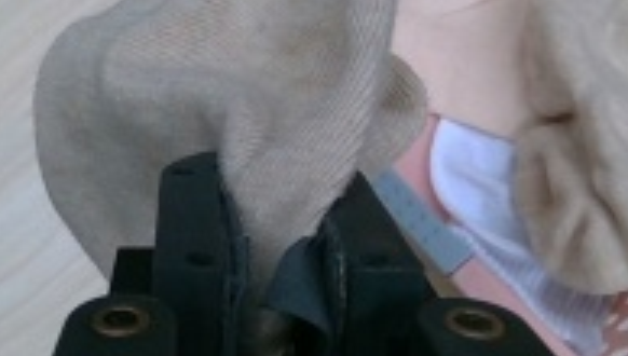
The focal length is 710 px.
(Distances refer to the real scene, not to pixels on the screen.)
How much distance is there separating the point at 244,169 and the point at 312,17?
0.114 feet

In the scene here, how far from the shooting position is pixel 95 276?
30.9 centimetres

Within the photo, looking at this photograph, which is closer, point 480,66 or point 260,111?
point 260,111

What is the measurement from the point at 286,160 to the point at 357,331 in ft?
0.10

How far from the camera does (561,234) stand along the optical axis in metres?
0.27

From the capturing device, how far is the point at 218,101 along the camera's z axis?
4.69 inches

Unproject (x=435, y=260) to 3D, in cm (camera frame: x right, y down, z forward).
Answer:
(3.7, 2.6, 23.2)

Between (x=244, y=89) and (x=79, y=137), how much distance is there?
5.0cm

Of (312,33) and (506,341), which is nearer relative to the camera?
(506,341)

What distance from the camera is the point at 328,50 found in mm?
119

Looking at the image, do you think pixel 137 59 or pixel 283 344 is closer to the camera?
pixel 283 344

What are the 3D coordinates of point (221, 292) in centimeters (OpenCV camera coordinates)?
(-1.1, 1.3, 8.0)

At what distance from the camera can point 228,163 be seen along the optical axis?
107 millimetres

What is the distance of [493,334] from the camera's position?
7.7 cm

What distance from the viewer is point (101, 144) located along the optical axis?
5.73 inches

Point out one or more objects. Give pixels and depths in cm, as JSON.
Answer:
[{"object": "beige knit sock", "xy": [224, 82], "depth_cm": 12.2}]

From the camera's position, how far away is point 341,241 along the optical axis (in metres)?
0.09
